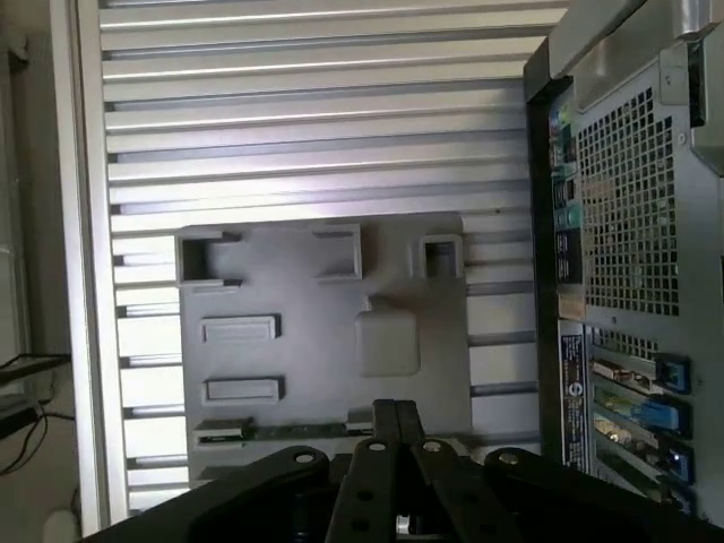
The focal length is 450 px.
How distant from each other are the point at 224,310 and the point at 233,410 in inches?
2.99

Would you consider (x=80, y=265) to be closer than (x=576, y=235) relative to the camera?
No

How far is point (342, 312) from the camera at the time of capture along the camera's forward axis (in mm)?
337

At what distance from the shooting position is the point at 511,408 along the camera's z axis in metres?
0.347

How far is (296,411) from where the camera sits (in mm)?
338

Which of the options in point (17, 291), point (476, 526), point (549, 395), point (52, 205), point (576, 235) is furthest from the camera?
point (52, 205)

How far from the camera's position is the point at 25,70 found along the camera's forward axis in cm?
115.9

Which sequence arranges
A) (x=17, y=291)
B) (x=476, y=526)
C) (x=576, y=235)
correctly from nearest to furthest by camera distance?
(x=476, y=526) < (x=576, y=235) < (x=17, y=291)

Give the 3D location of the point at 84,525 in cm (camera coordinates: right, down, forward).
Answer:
(-21.7, 19.5, 34.4)

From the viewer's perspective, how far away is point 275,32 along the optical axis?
1.136ft

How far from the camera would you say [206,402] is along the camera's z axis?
1.076ft

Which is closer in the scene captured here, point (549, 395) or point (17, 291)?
point (549, 395)

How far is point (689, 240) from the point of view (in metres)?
0.192

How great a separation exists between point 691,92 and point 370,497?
213 millimetres

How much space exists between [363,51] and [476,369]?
0.263 meters

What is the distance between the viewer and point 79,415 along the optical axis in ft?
1.129

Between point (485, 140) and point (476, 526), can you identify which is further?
point (485, 140)

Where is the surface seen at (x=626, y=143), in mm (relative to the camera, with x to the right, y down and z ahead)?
(141, -71, 235)

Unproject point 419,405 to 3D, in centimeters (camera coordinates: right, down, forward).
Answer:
(4.4, 9.8, 33.9)

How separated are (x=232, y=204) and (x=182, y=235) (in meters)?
0.058

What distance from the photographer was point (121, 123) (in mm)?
347

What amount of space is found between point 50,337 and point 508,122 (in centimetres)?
127.1

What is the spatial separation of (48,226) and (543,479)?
1.373 meters
